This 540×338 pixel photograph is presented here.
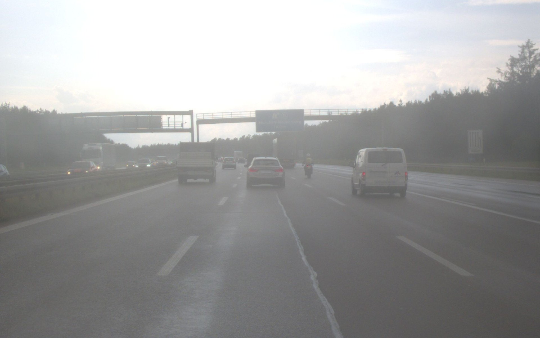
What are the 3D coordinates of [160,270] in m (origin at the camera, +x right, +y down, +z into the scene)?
(-1.43, 1.38, 12.77)

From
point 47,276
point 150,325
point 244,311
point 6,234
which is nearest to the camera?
point 150,325

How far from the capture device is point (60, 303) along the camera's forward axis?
10214 millimetres

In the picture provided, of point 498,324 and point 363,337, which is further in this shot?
point 498,324

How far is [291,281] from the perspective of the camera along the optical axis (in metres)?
11.8

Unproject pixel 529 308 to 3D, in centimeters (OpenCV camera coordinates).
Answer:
(267, 144, 982)

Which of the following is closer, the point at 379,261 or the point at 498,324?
the point at 498,324

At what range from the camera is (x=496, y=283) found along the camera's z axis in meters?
11.7

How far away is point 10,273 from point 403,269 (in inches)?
206

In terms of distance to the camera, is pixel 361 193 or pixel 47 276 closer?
pixel 47 276

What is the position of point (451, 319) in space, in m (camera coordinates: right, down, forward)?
(1.71, 1.43, 9.01)

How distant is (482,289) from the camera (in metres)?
11.4

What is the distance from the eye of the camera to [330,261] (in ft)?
45.6

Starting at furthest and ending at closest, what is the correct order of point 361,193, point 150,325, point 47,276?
point 361,193 > point 47,276 > point 150,325

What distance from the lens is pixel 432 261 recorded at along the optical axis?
14.3m

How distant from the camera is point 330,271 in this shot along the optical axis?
12.8 m

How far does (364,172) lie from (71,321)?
25760 millimetres

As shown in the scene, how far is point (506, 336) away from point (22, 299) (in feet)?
16.8

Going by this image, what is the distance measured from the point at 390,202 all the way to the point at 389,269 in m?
20.8

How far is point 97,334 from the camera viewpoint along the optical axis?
839 centimetres

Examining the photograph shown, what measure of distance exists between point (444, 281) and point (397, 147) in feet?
73.3

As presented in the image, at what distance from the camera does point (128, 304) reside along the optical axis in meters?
10.0

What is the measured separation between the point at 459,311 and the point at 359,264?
13.9ft
